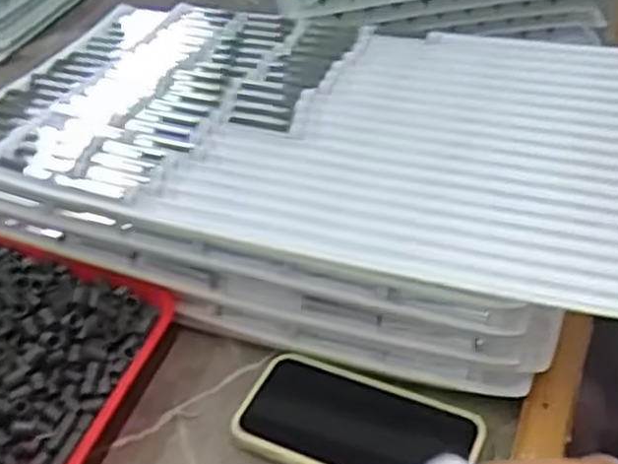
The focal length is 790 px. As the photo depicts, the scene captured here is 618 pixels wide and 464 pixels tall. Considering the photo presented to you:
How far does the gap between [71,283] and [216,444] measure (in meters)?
0.171

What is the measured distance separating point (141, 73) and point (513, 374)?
0.409m

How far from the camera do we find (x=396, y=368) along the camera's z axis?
521mm

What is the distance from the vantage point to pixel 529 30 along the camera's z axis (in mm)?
812

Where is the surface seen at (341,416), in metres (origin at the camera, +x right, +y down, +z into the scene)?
(0.024, 0.137, 0.584)

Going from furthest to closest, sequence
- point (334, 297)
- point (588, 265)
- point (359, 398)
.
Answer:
point (359, 398)
point (334, 297)
point (588, 265)

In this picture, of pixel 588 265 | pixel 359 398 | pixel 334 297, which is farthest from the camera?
pixel 359 398

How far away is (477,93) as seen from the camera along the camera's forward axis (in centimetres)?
63.8

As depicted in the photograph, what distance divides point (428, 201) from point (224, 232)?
137 mm

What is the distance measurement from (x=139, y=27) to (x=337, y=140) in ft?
1.141

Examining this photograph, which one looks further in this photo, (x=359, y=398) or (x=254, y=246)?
(x=359, y=398)

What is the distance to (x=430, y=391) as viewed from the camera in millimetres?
518

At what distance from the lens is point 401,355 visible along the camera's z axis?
51.4 centimetres

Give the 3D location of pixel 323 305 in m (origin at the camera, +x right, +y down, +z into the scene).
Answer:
(0.009, 0.049, 0.520)

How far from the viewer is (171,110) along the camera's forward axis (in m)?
0.641

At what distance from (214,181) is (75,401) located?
0.592 ft

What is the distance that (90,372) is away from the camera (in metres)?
0.547

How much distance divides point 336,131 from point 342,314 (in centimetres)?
16.3

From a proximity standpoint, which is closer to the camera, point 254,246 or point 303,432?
point 254,246

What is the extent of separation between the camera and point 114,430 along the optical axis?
521mm

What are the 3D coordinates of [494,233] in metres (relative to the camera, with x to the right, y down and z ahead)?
(0.115, 0.001, 0.495)

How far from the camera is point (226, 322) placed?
565 mm

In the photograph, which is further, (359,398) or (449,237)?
(359,398)
